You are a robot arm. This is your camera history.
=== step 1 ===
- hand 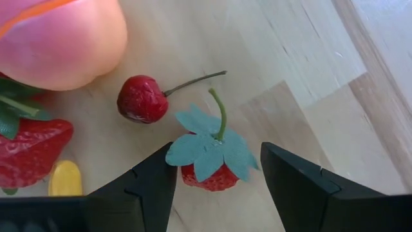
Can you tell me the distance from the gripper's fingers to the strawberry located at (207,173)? Around 1.8 cm to the strawberry located at (207,173).
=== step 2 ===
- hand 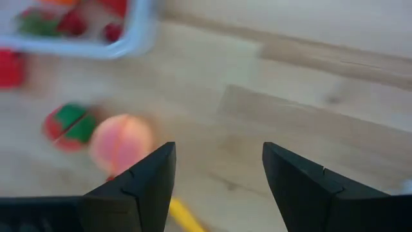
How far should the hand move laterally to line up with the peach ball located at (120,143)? 7.8 cm to the left, approximately.
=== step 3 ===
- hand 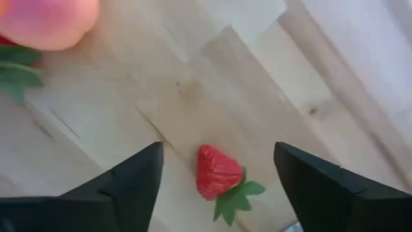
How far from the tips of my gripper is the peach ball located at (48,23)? 10.6 cm from the fingertips.
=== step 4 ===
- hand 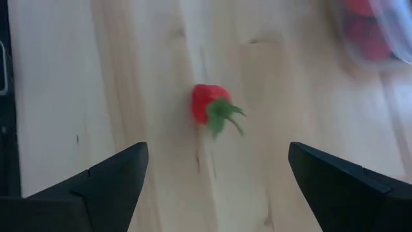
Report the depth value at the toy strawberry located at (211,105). Close to 14.6 cm.
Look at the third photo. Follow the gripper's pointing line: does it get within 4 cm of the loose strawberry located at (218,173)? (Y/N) Y
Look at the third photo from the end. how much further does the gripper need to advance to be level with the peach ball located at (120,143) 5.4 cm ahead.
